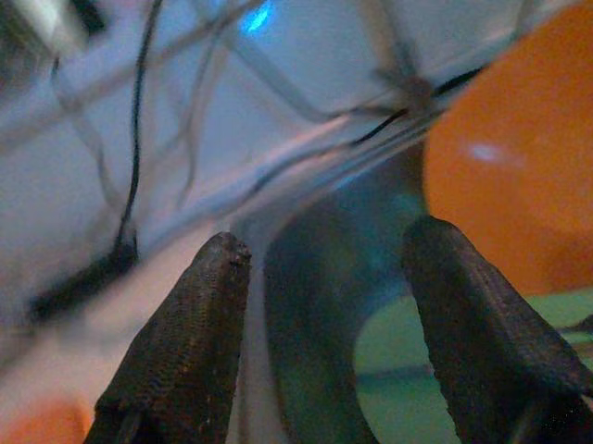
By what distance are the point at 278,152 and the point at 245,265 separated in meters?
0.40

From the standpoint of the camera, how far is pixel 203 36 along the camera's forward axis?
0.40m

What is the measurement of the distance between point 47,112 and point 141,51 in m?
0.12

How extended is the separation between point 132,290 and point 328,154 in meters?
0.28

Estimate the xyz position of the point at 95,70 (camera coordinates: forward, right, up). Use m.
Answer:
(0.396, -0.218, 0.166)

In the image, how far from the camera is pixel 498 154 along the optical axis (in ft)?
1.06

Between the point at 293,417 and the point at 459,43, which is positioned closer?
the point at 293,417

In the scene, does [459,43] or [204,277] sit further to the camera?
[459,43]

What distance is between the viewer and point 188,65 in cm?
41.0

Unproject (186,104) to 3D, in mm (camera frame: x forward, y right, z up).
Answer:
(429, -131, 140)

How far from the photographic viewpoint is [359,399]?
350 mm

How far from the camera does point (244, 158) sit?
0.48 m

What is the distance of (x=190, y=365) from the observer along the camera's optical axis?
6.2cm

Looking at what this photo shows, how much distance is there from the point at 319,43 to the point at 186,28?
0.15m

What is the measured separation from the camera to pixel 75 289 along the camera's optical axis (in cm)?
44.5

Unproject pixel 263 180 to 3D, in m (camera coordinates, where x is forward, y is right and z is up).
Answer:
(0.483, -0.047, 0.057)

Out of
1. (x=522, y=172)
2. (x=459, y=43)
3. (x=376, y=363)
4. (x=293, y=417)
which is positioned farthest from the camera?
(x=459, y=43)

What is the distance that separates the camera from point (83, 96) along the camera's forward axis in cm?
40.4

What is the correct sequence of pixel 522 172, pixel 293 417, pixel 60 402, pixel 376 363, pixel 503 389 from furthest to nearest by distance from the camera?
pixel 376 363 → pixel 522 172 → pixel 60 402 → pixel 293 417 → pixel 503 389

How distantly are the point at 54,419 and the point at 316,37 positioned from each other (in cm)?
42.4

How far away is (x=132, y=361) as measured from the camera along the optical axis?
62 mm

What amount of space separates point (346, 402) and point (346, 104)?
0.34 meters

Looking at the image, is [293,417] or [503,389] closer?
[503,389]
